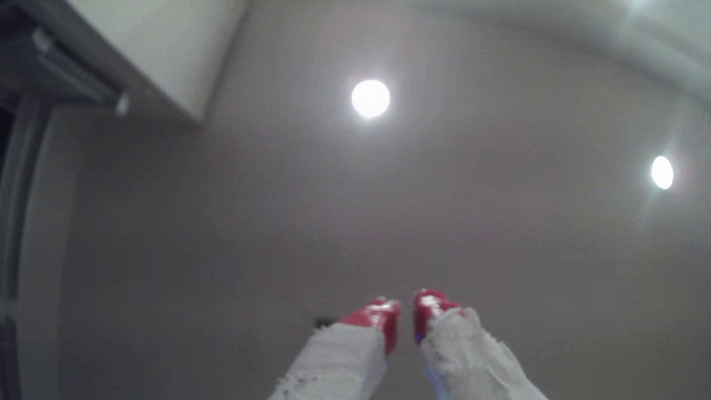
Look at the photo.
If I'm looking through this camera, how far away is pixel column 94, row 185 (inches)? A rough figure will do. Approximately 22in.
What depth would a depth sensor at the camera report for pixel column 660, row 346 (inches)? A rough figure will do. Approximately 23in.
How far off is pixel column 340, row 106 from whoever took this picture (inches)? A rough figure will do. Approximately 23in.
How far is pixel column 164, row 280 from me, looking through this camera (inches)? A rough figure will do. Approximately 22in.
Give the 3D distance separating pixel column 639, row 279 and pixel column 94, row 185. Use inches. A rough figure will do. Approximately 33in.
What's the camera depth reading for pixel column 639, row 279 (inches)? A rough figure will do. Approximately 23in.
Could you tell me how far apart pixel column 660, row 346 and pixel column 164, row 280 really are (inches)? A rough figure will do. Approximately 30in.
